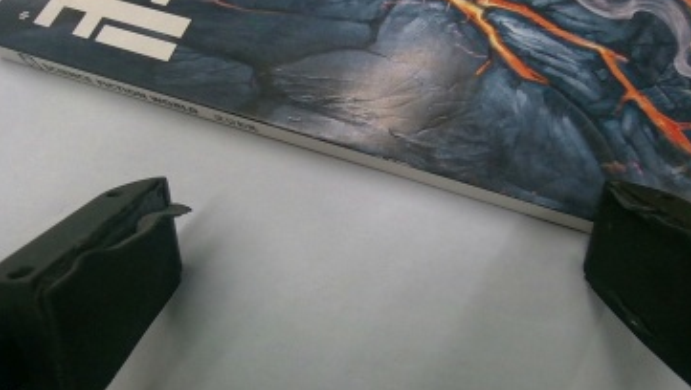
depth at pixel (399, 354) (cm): 8.6
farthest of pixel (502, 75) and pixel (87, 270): pixel (502, 75)
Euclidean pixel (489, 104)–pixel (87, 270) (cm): 8.3
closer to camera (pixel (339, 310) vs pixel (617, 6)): pixel (339, 310)
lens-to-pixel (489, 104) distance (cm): 9.3
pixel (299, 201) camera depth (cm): 10.1
